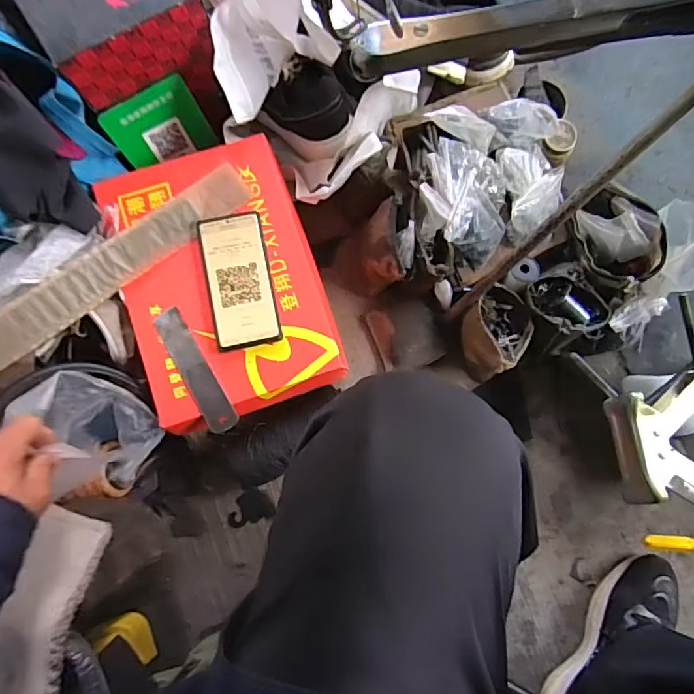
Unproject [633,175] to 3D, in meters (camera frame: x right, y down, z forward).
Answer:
(0.410, -0.242, 0.704)

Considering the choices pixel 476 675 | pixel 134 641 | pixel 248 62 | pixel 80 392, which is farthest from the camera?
pixel 248 62

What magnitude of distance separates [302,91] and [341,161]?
9.7cm

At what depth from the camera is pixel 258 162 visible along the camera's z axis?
653mm

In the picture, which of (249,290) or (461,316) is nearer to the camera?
(249,290)

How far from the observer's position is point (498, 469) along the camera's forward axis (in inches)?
11.99

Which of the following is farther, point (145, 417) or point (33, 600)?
point (145, 417)

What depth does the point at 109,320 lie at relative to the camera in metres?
0.625

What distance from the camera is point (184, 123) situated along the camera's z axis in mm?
685

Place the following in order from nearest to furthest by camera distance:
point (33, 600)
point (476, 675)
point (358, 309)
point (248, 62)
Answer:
point (476, 675) < point (33, 600) < point (248, 62) < point (358, 309)

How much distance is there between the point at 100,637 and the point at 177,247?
0.406 meters

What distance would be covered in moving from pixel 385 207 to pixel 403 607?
50.4cm

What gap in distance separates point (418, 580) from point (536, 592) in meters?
0.481

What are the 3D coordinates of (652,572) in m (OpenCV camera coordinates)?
(0.386, 0.284, 0.609)

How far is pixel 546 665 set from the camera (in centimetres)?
62.2

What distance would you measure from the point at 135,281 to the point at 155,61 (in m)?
0.242

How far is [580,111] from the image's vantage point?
0.740 m

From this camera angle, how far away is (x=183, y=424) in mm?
603

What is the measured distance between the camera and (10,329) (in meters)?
0.574

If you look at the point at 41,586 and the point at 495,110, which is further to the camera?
the point at 495,110

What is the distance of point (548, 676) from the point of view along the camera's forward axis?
0.619 metres

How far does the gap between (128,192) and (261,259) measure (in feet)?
0.564

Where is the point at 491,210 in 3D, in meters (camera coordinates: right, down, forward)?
(0.182, -0.168, 0.632)
